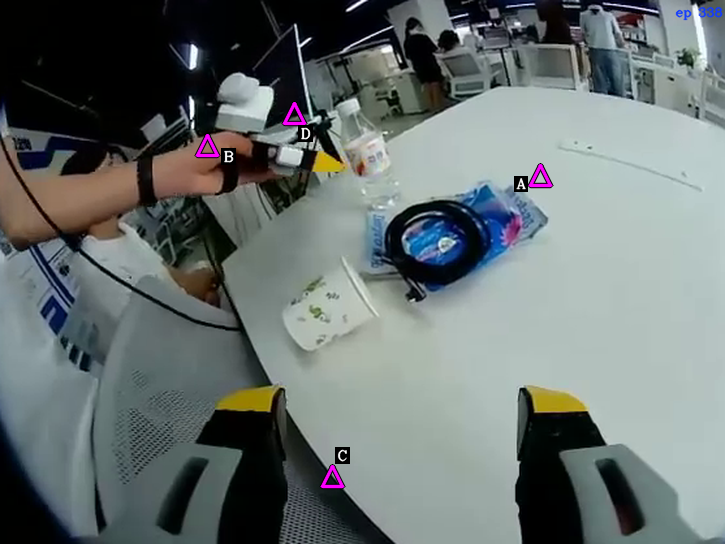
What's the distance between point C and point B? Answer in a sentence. The vector from point C to point B has a length of 35.6 centimetres.
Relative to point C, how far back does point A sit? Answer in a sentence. Along the optical axis, point A lies beyond point C by 15.7 centimetres.
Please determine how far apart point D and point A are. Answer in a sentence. The distance of point D from point A is about 54.4 centimetres.
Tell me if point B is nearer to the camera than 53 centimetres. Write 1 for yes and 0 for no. 1
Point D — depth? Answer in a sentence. The image puts point D at a depth of 56.6 centimetres.
